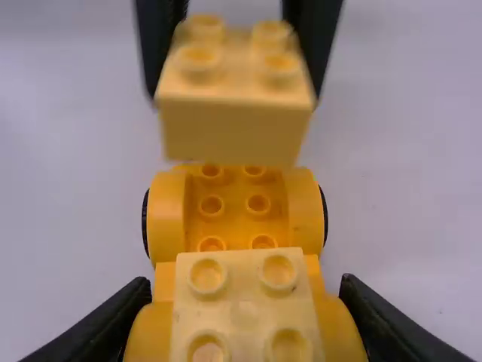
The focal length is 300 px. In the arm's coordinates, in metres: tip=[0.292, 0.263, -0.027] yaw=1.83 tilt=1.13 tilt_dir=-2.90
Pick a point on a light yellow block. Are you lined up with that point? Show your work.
Light yellow block: pixel (242, 302)
Where the gripper would land if lowered straight down: (244, 292)
Gap right in the image ≈ -0.001 m
Gap up in the image ≈ -0.011 m
Image right, in the arm's axes = (cos(yaw), sin(yaw)) = (cos(1.83), sin(1.83)) = (-0.256, 0.967)
Image up, in the arm's axes = (-sin(yaw), cos(yaw)) = (-0.967, -0.256)
Move = gap right × image right + gap up × image up = -0.001 × (-0.256, 0.967) + (-0.011) × (-0.967, -0.256) = (0.011, 0.002) m
Target = tip + move = (0.292, 0.263) + (0.011, 0.002) = (0.303, 0.265) m
Length of the move = √(0.011² + 0.002²) = 0.011 m
Lined up (within 0.02 m)? 0.011 < 0.02, so yes
